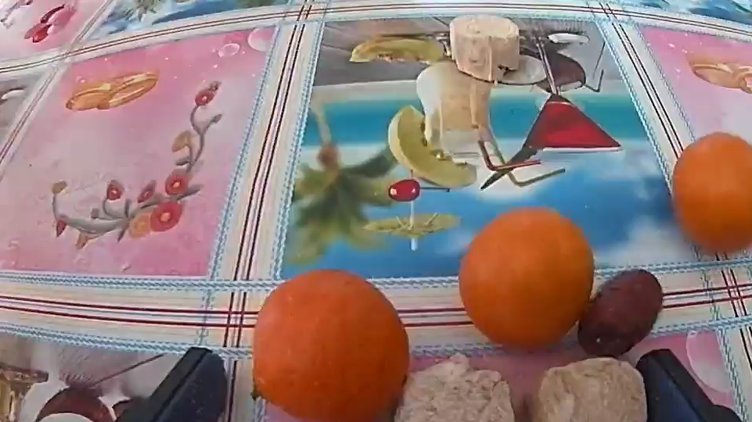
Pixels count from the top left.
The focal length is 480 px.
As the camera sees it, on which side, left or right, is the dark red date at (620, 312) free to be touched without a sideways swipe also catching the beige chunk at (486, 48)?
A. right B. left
A
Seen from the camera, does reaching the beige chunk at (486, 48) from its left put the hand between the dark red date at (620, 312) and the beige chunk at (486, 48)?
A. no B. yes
A
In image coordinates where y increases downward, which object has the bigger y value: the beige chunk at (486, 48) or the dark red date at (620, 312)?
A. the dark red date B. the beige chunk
A
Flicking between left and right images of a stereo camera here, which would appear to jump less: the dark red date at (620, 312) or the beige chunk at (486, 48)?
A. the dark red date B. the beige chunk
B
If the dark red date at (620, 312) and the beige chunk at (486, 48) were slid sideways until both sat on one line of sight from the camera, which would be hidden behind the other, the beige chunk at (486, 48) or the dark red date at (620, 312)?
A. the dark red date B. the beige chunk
B
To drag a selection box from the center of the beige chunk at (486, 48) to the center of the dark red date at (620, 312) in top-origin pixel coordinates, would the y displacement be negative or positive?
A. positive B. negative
A
